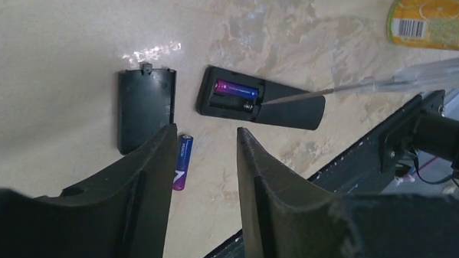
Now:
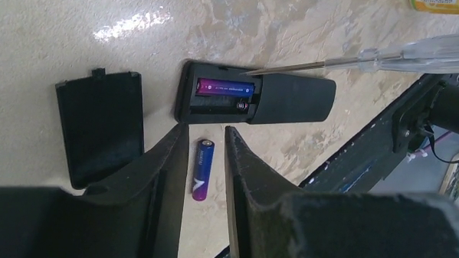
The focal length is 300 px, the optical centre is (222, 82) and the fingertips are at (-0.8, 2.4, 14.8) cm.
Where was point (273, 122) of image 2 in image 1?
[273, 123]
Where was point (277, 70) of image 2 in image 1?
[277, 81]
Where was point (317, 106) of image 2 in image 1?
[310, 115]
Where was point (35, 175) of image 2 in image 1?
[94, 141]
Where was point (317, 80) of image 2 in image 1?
[309, 93]
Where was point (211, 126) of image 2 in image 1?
[222, 121]
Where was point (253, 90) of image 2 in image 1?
[257, 94]
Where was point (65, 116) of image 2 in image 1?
[122, 95]
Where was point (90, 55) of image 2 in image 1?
[143, 53]
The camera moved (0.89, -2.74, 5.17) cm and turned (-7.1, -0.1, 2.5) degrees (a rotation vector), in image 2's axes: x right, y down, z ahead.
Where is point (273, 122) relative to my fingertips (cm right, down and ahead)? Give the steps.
Same point in image 1: (273, 123)
Lens distortion: small
Without the rotation = (273, 123) rotated by (7.1, 0.1, -2.5) degrees = (274, 83)
Parallax in y = 83 - 122 = -39 px
Pixels from centre = 83 - 82 = 1 px
Depth = (focal length × move down - pixels from centre × move ahead) / parallax = (300 × (-2.74) - 1 × 5.17) / (-39) = (-822 - 5.17) / (-39) = -827.17 / (-39) = 21.2 cm
Right of the camera = (x - centre x) × depth / focal length = (273 - 222) × 21.2 / 300 = 3.6 cm
Down from the camera = (y - centre y) × depth / focal length = (122 - 82) × 21.2 / 300 = 2.8 cm
Offset = (right, down, depth) - fingertips = (3.6, 2.8, 21.2) - (-0.8, 2.4, 14.8) = (4.4, 0.4, 6.4) cm
Is that point where the fingertips would close? no
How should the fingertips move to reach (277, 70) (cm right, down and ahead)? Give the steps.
Same point in image 1: (277, 81)
Lens distortion: small
Without the rotation = (277, 81) rotated by (7.1, 0.1, -2.5) degrees = (277, 41)
Parallax in y = 41 - 70 = -29 px
Pixels from centre = 41 - 82 = -41 px
Depth = (focal length × move down - pixels from centre × move ahead) / parallax = (300 × (-2.74) - (-41) × 5.17) / (-29) = (-822 - (-211.97)) / (-29) = -610.03 / (-29) = 21.0 cm
Right of the camera = (x - centre x) × depth / focal length = (277 - 222) × 21.0 / 300 = 3.9 cm
Down from the camera = (y - centre y) × depth / focal length = (70 - 82) × 21.0 / 300 = -0.8 cm
Offset = (right, down, depth) - fingertips = (3.9, -0.8, 21.0) - (-0.8, 2.4, 14.8) = (4.7, -3.2, 6.2) cm
Is that point where the fingertips would close? no
